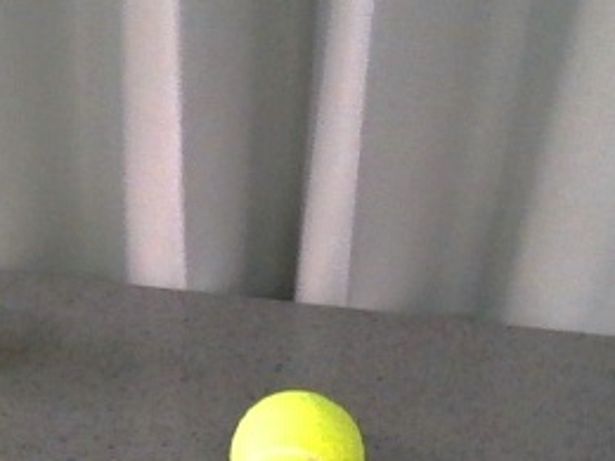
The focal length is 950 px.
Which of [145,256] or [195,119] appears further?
[145,256]

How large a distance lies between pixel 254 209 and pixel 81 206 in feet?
0.437

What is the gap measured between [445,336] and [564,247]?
104 mm

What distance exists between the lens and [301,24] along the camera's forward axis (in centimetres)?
62.3

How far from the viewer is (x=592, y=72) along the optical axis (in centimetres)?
62.1

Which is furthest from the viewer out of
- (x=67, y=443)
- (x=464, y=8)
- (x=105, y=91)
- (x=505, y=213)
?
(x=505, y=213)

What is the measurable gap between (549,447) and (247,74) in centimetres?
30.0

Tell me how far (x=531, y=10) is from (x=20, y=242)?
39.7cm

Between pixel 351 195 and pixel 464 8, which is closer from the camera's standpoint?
pixel 464 8

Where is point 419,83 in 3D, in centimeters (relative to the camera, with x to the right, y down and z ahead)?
(7.0, -9.3, 62.3)

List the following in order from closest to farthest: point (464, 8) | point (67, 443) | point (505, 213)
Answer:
point (67, 443) < point (464, 8) < point (505, 213)

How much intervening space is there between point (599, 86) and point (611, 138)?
0.118 feet

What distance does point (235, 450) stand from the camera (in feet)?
1.551

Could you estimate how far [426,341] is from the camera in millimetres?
655

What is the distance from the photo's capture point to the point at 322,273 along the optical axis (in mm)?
689

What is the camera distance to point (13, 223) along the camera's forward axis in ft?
2.282

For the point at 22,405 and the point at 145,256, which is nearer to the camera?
the point at 22,405

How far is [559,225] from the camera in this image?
0.672 meters

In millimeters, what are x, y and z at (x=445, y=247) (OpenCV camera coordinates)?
(98, 13, 695)

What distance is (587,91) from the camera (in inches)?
24.68

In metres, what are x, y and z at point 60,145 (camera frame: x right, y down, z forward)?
(-0.181, -0.062, 0.678)

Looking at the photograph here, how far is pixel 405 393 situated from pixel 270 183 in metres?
0.180

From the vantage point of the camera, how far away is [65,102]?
0.660 meters
